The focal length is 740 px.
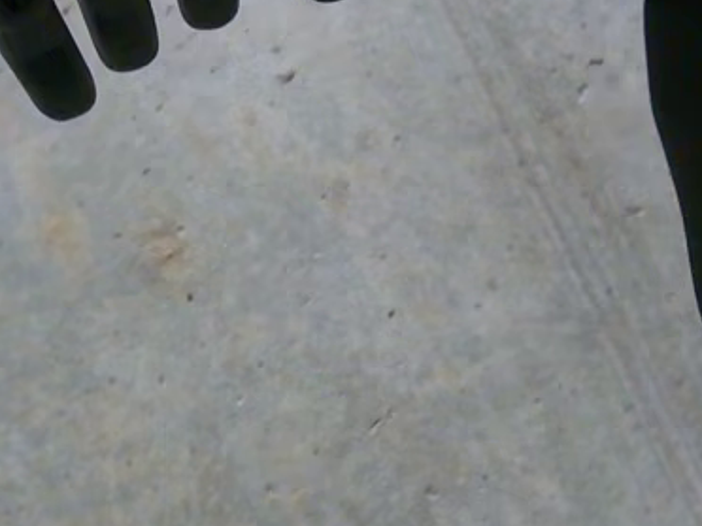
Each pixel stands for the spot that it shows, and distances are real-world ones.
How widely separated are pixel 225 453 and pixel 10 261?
174 mm

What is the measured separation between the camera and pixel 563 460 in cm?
45.5

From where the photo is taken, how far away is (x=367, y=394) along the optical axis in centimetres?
44.9

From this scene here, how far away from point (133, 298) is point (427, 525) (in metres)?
0.222

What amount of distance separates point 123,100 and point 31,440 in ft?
0.711

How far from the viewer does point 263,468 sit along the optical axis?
431 millimetres

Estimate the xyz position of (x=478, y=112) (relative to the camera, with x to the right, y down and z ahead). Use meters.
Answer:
(0.086, -0.102, 0.505)

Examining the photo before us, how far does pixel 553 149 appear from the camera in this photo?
0.506m

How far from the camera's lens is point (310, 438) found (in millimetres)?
439

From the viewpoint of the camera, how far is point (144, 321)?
1.456 ft

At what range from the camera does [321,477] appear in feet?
1.424

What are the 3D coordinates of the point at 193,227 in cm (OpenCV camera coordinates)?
(-9.8, -2.2, 46.1)

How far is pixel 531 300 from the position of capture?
47.8 cm

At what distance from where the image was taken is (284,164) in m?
0.479

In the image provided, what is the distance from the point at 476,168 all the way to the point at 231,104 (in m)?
0.167

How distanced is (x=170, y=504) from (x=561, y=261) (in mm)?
287

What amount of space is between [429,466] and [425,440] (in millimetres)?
16

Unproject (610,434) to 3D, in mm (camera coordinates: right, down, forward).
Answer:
(163, 108, 463)
